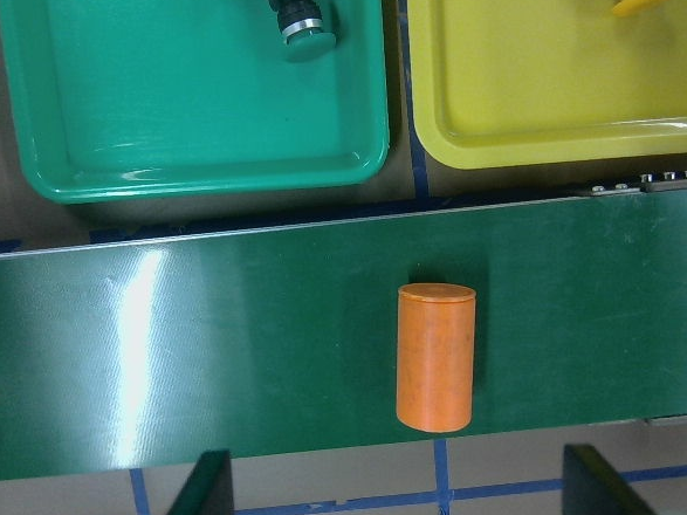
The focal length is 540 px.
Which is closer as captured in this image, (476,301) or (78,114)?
(476,301)

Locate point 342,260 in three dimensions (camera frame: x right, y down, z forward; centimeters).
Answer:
(-0.1, 0.2, 34.0)

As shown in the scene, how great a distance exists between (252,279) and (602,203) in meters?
0.223

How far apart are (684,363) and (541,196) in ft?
0.483

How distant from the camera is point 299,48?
35.9 cm

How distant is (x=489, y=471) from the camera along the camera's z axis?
17.22 inches

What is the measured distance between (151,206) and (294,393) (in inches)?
6.85

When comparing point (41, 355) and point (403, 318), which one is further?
point (41, 355)

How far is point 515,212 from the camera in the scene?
33.3 centimetres

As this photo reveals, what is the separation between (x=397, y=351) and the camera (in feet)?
1.148

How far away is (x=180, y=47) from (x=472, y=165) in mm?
219

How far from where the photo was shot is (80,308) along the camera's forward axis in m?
0.347

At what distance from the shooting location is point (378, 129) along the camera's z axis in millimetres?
371

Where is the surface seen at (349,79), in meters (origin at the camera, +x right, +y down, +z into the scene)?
(0.004, -0.127, 0.384)

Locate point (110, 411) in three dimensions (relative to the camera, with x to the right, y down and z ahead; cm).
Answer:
(-15.3, 10.1, 35.8)

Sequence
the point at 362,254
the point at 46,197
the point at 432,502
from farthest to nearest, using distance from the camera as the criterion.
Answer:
the point at 432,502 > the point at 46,197 > the point at 362,254

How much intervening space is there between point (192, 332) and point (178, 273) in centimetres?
4.0

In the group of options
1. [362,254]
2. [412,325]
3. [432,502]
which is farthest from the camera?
[432,502]

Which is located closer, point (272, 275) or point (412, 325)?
point (412, 325)

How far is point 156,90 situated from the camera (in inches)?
15.27

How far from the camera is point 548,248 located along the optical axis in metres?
0.337

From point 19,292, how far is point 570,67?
0.400m

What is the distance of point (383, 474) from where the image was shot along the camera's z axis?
1.440ft
